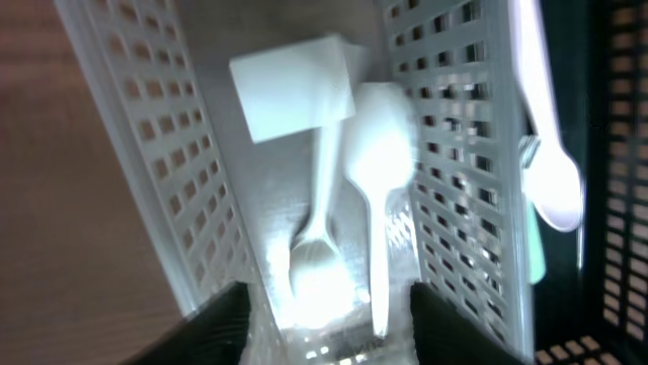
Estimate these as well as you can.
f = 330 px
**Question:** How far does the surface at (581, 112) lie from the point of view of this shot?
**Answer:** Roughly 20.0 cm.

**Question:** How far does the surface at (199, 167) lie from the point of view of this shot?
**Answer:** Roughly 15.0 cm.

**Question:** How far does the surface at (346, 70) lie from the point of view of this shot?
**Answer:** Roughly 18.4 cm.

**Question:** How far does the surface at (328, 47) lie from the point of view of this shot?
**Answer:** Roughly 18.0 cm.

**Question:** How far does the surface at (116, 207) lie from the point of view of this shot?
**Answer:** Roughly 18.6 cm.

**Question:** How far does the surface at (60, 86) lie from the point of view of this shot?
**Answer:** Roughly 16.6 cm.

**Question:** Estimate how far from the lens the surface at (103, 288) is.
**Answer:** Roughly 19.7 cm.

